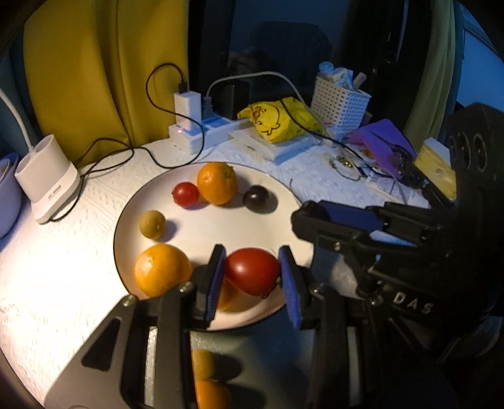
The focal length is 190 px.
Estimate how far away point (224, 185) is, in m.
0.18
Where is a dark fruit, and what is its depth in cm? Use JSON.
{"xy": [256, 198], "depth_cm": 19.3}
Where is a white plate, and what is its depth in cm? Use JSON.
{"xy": [195, 230], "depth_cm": 18.0}
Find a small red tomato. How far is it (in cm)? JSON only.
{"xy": [186, 193], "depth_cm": 18.5}
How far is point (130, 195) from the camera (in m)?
0.21
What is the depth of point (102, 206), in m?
0.19
